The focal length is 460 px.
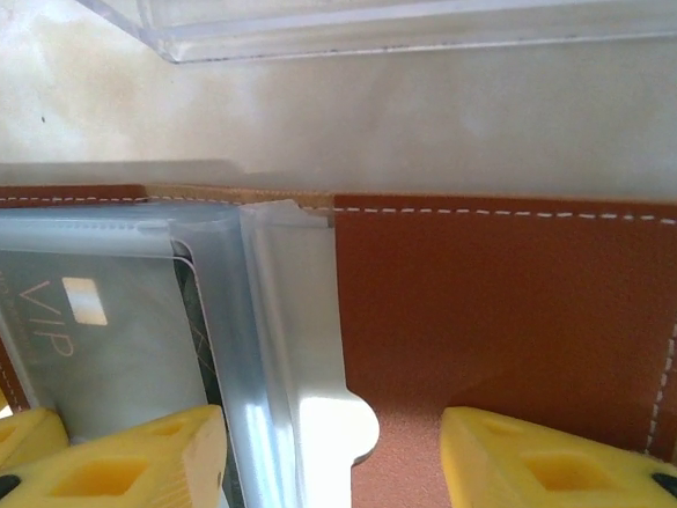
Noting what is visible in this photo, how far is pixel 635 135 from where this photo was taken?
66 mm

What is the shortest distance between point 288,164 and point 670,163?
6.1 centimetres

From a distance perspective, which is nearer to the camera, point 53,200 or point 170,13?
point 170,13

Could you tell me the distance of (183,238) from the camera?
8.2 cm

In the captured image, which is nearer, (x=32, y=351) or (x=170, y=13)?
(x=170, y=13)

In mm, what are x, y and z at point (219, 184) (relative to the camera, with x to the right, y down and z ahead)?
(-24, -14, 91)

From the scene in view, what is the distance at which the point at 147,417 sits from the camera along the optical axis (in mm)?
106

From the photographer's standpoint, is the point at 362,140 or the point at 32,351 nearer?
the point at 362,140

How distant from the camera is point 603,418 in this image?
80 mm

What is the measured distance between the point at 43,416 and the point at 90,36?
89mm

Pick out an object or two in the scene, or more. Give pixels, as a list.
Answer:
- clear plastic tray (424, 7)

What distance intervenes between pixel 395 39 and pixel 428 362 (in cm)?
5.7

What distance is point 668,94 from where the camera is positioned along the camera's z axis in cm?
6.4

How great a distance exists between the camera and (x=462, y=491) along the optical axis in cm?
8.1

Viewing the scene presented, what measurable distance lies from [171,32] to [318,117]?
0.032 m

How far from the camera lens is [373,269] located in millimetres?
83

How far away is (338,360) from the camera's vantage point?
9.7cm

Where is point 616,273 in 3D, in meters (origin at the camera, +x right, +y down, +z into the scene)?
(0.043, 0.003, 0.071)
